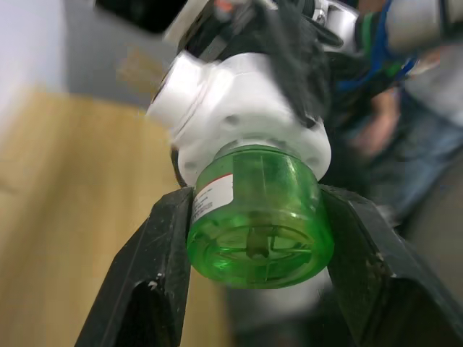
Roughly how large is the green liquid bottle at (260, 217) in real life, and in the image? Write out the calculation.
Physical size ≈ 4.5 cm
Opposite edges: (260, 146), (260, 288)
Size in pixels = 288 − 146 = 142 px
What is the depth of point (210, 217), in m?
0.073
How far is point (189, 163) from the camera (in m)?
0.104
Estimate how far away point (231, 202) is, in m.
0.073
